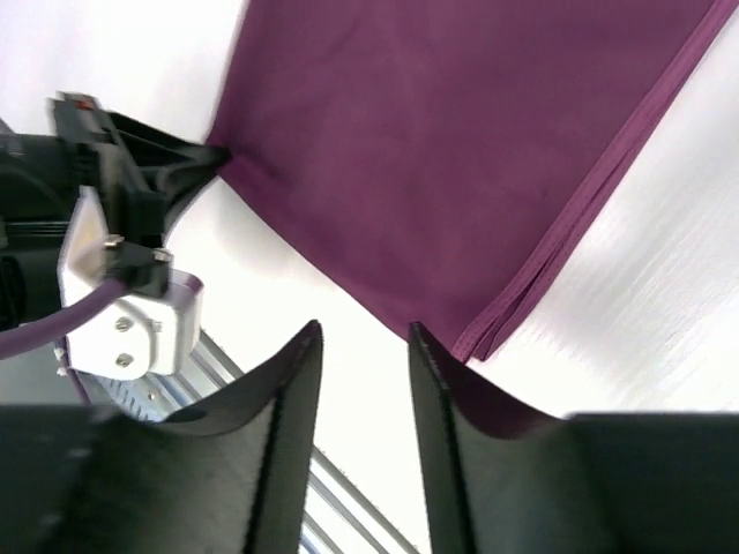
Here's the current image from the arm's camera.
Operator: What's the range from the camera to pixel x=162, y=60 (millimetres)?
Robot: 347 millimetres
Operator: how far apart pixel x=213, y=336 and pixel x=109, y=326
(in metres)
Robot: 0.184 metres
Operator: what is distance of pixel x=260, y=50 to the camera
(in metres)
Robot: 0.293 metres
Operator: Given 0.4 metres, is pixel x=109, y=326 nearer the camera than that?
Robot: Yes
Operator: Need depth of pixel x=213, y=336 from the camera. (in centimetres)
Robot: 34.8 centimetres
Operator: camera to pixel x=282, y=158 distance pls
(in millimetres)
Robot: 292 millimetres
